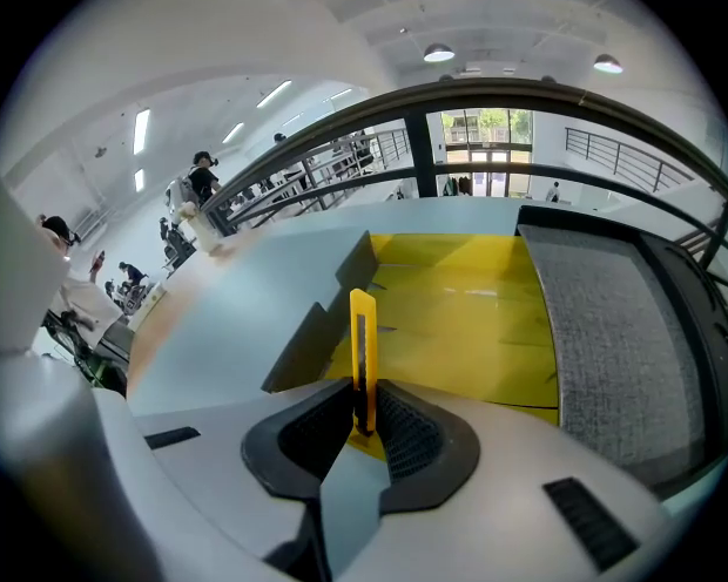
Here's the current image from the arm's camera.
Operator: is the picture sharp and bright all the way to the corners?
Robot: no, the corners go black and the edges look dark and warped, like a fisheye lens.
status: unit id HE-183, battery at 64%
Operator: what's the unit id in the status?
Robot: the unit id is HE-183.
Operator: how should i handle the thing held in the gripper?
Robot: carefully, keep clear of any blade
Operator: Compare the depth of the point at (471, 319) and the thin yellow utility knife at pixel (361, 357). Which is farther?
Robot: The point at (471, 319)
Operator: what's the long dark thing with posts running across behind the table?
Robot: a metal railing
